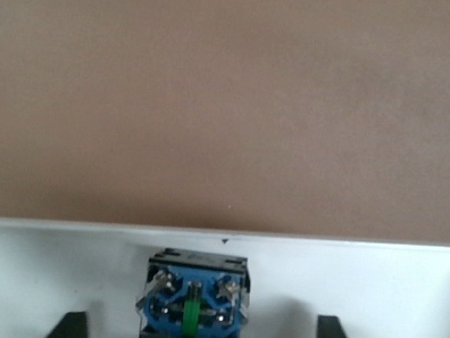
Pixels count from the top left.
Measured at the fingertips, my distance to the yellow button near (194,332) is 1.8cm.
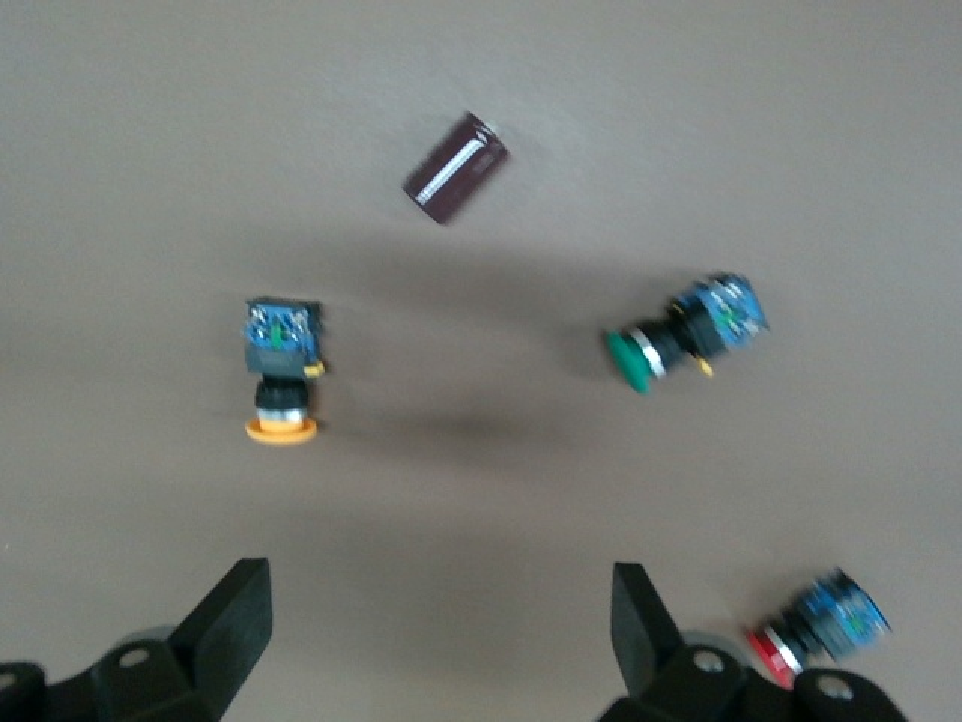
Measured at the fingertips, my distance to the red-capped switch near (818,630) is 31.7cm.
